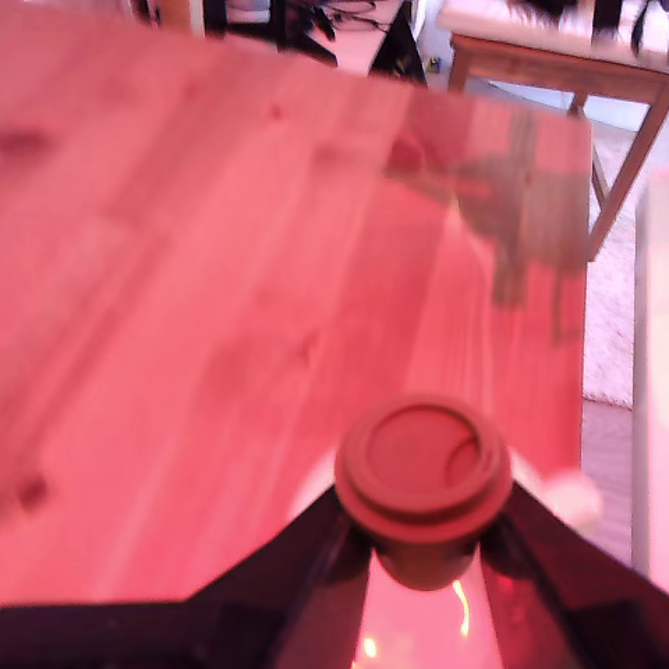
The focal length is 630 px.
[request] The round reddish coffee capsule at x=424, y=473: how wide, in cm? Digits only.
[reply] 2.5
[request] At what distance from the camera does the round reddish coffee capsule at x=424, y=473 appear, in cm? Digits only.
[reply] 9.9
